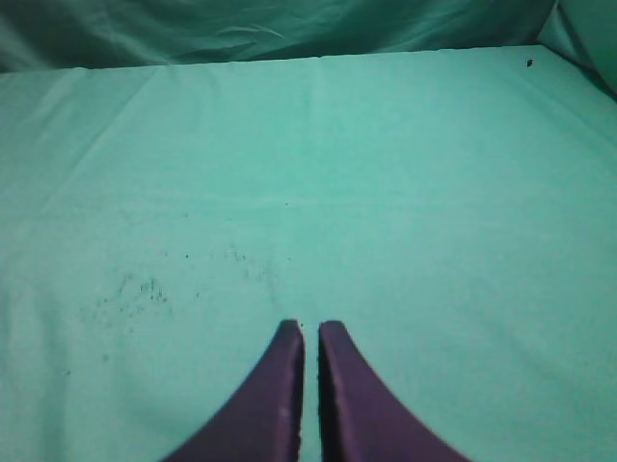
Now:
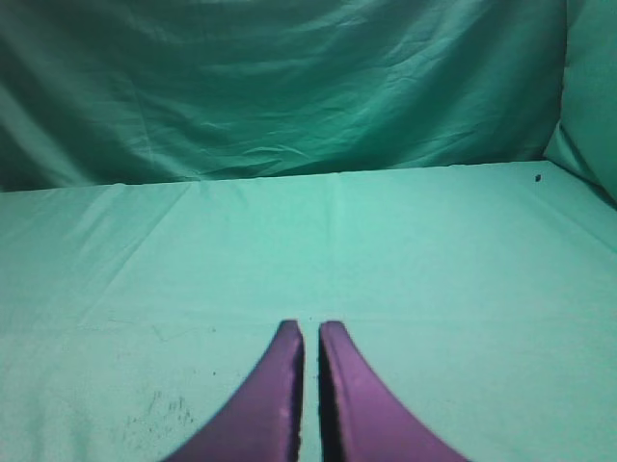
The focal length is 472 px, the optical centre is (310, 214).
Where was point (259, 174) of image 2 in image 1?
[233, 58]
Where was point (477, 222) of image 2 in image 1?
[464, 108]
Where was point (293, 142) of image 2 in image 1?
[269, 22]
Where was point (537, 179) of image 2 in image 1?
[529, 64]
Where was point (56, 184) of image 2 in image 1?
[11, 68]
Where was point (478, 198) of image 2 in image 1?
[466, 83]
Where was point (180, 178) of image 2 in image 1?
[147, 62]
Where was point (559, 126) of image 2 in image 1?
[557, 6]
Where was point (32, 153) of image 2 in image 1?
out of view
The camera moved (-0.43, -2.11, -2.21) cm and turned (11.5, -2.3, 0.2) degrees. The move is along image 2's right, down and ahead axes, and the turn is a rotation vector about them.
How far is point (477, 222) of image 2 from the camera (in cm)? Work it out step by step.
In image 1: (464, 108)
Lens distortion: small
Corrected for the turn = (464, 108) rotated by (-11.5, 2.3, -0.2) degrees = (481, 203)
Parallax in y = 203 - 222 = -19 px
Pixels from centre = 203 - 214 = -11 px
Depth = (focal length × move down - pixels from centre × move ahead) / parallax = (472 × (-2.11) - (-11) × (-2.21)) / (-19) = (-995.92 - 24.31) / (-19) = -1020.23 / (-19) = 53.7 cm
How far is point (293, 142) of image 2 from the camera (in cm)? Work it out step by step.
In image 1: (269, 22)
Lens distortion: small
Corrected for the turn = (269, 22) rotated by (-11.5, 2.3, -0.2) degrees = (289, 126)
Parallax in y = 126 - 142 = -16 px
Pixels from centre = 126 - 214 = -88 px
Depth = (focal length × move down - pixels from centre × move ahead) / parallax = (472 × (-2.11) - (-88) × (-2.21)) / (-16) = (-995.92 - 194.48) / (-16) = -1190.4 / (-16) = 74.4 cm
